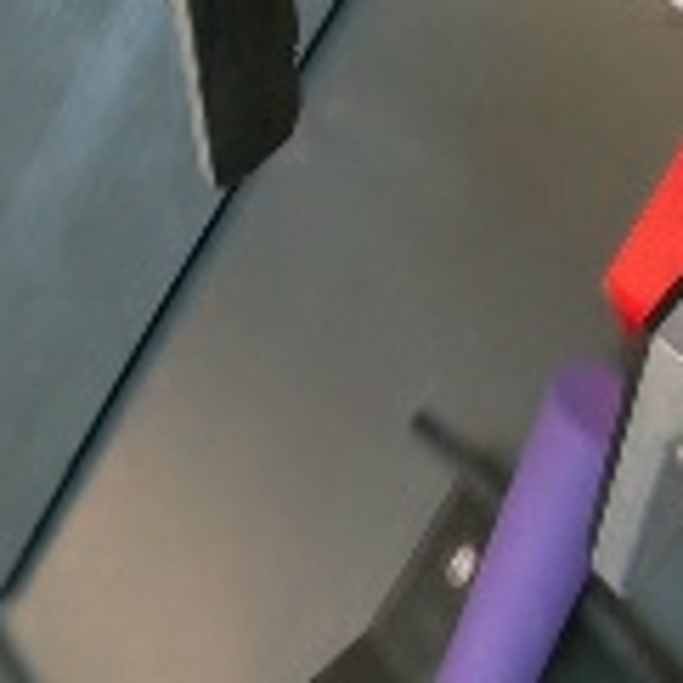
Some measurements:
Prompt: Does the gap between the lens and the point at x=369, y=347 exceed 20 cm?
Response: yes

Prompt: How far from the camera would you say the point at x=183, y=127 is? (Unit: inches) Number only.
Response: 17.6

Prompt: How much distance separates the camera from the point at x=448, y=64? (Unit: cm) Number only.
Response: 42.2

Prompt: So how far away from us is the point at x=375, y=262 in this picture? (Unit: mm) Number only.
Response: 419

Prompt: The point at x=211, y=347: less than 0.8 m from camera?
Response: yes

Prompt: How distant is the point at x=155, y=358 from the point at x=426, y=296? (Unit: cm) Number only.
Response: 14.9

